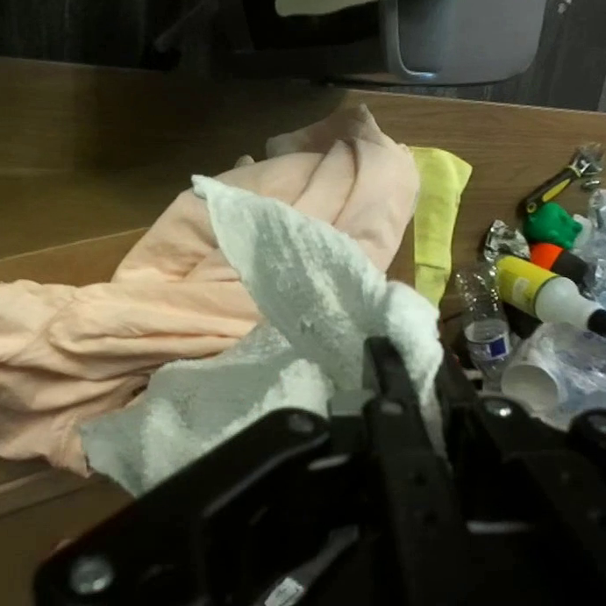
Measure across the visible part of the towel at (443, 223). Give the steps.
Real span ≈ 19.5 cm
Edge pixels: (441, 149), (445, 286)
Span in pixels = √((445 − 441)² + (286 − 149)²) = 137 px
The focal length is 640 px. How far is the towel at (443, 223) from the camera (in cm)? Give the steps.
Depth = focal length × real span / span in pixels = 640 × 19.5 / 137 = 91.1 cm
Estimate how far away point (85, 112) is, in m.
0.675
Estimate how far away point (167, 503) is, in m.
0.098
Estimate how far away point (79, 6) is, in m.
1.270
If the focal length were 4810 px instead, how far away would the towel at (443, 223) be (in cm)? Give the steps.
Depth = focal length × real span / span in pixels = 4810 × 19.5 / 137 = 684.6 cm
